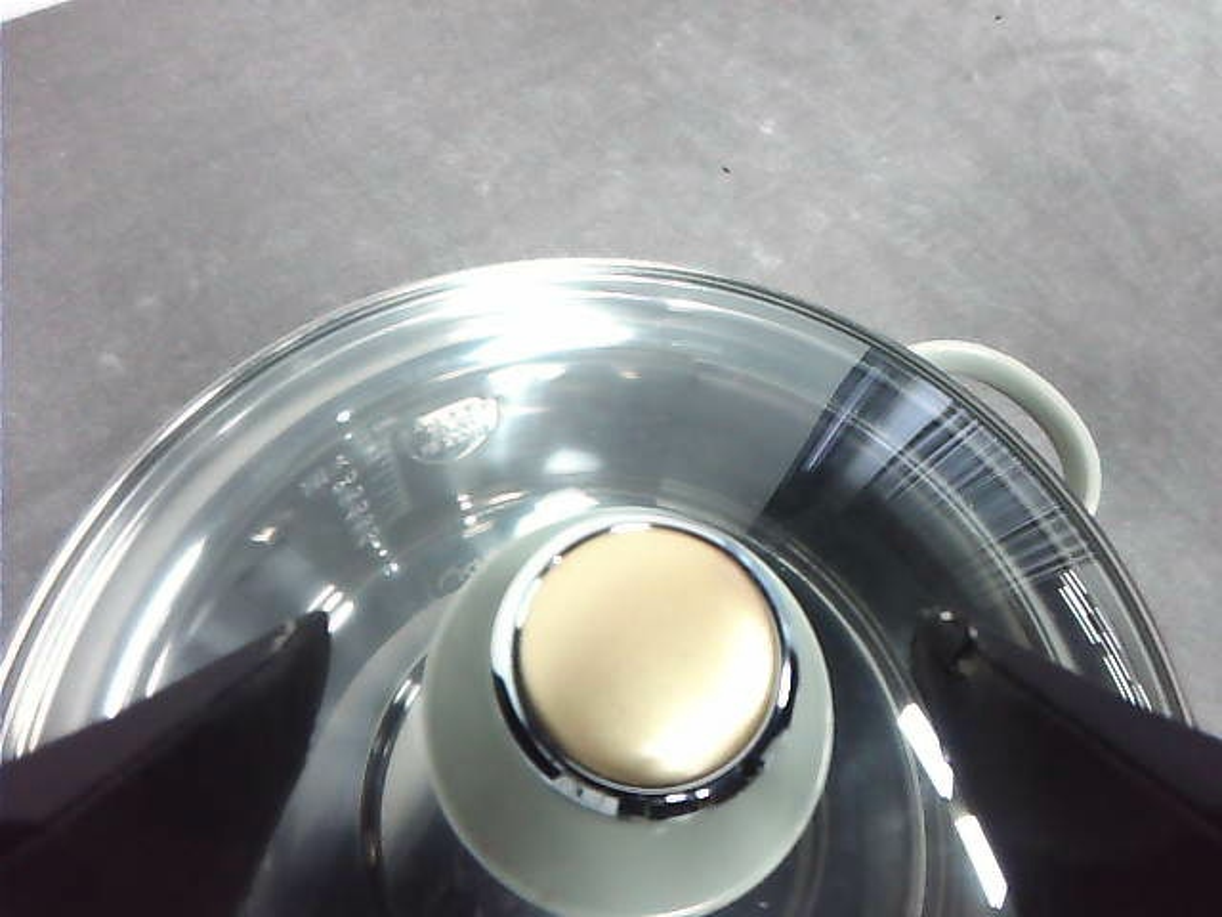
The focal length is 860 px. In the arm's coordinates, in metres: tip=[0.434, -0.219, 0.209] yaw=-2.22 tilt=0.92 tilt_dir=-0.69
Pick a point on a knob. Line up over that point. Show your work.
Knob: pixel (648, 715)
Spot straight below the gripper: (624, 637)
Error right in the image ≈ 0.004 m
Error up in the image ≈ -0.012 m
Image right, in the arm's axes = (cos(yaw), sin(yaw)) = (cos(-2.22), sin(-2.22)) = (-0.605, -0.797)
Image up, in the arm's axes = (-sin(yaw), cos(yaw)) = (0.797, -0.605)
Move = error right × image right + error up × image up = 0.004 × (-0.605, -0.797) + (-0.012) × (0.797, -0.605) = (-0.012, 0.004) m
Goal = tip + move = (0.434, -0.219) + (-0.012, 0.004) = (0.422, -0.215) m
Length of the move = √((-0.012)² + 0.004²) = 0.013 m
Lined up to begin with (within 0.02 m)? 0.013 < 0.02, so yes
